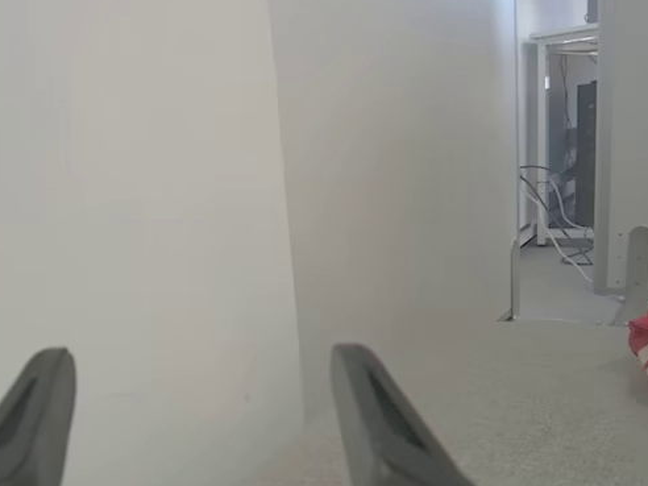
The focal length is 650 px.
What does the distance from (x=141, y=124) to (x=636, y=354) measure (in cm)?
40.3

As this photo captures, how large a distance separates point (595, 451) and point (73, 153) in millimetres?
361

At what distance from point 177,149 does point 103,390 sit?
196 millimetres

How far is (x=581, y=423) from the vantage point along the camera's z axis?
416 millimetres

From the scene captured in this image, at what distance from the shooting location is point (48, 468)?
80mm

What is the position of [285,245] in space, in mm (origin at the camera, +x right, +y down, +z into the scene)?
(-40, 2, 636)

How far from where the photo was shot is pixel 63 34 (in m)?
0.40

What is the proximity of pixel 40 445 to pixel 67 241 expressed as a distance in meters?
0.36

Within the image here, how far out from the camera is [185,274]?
1.709 ft

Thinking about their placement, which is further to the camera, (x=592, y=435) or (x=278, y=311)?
(x=278, y=311)

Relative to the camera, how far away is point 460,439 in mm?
407

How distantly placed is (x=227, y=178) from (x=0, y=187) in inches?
8.99

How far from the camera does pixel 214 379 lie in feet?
1.81

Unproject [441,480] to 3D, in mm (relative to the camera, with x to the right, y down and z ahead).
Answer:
(13, 28, 79)

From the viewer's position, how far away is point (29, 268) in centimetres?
38.8

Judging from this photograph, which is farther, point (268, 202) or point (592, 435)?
point (268, 202)

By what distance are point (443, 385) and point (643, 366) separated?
0.14 m

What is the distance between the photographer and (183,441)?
1.697 ft

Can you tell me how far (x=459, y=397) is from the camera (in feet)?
1.55

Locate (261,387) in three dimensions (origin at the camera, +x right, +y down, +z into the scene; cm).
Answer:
(-6.1, 13.7, 61.3)
